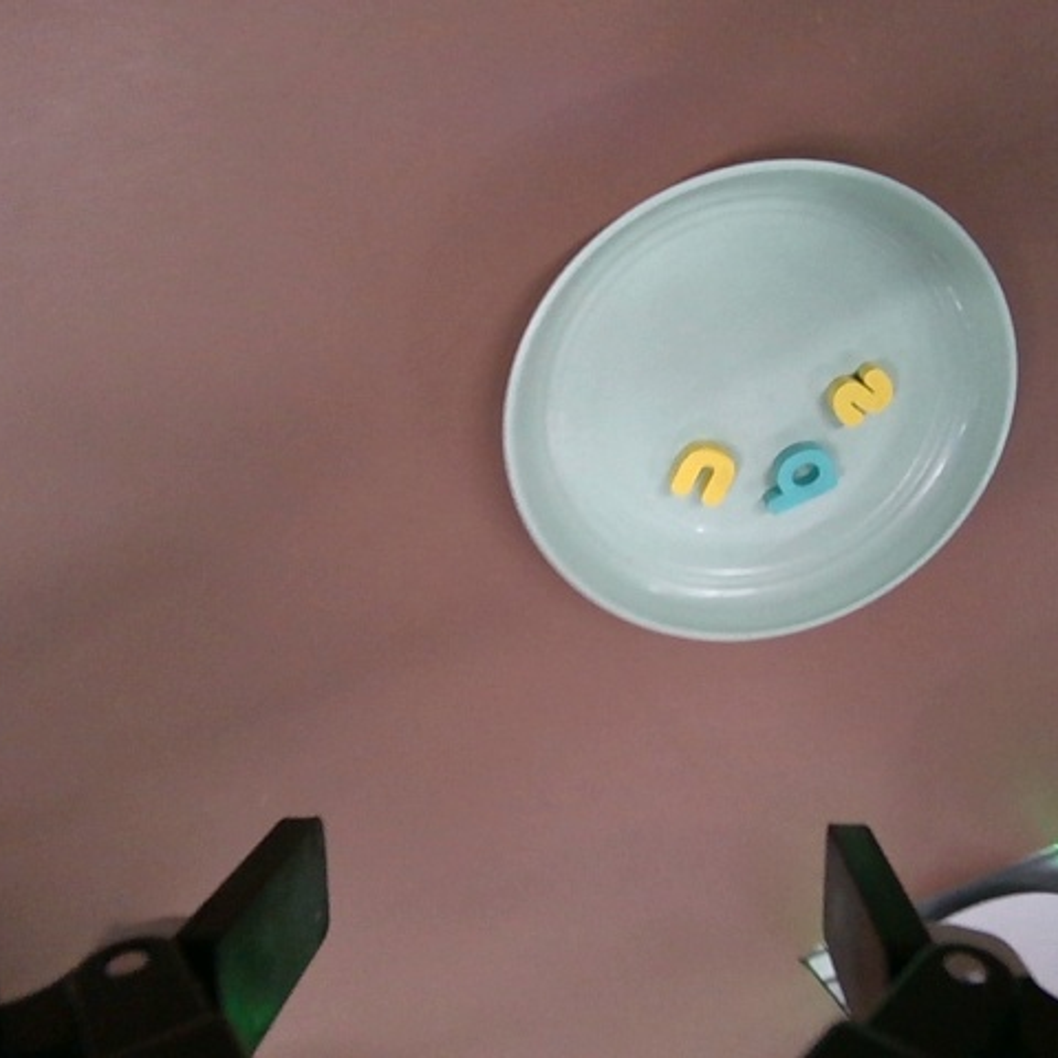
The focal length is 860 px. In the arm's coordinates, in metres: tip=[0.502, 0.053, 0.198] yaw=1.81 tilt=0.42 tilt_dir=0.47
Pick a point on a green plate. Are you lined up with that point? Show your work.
Green plate: at (657, 333)
Spot straight below the gripper: (552, 432)
Offset right in the picture ≈ 0.042 m
Offset up in the picture ≈ 0.036 m
Picture right, in the arm's axes = (cos(yaw), sin(yaw)) = (cos(1.81), sin(1.81)) = (-0.237, 0.972)
Picture up, in the arm's axes = (-sin(yaw), cos(yaw)) = (-0.972, -0.237)
Move = offset right × picture right + offset up × picture up = 0.042 × (-0.237, 0.972) + 0.036 × (-0.972, -0.237) = (-0.045, 0.032) m
Target = tip + move = (0.502, 0.053) + (-0.045, 0.032) = (0.457, 0.085) m
Length of the move = √((-0.045)² + 0.032²) = 0.055 m
Lined up (within 0.02 m)? 0.055 ≥ 0.02, so no
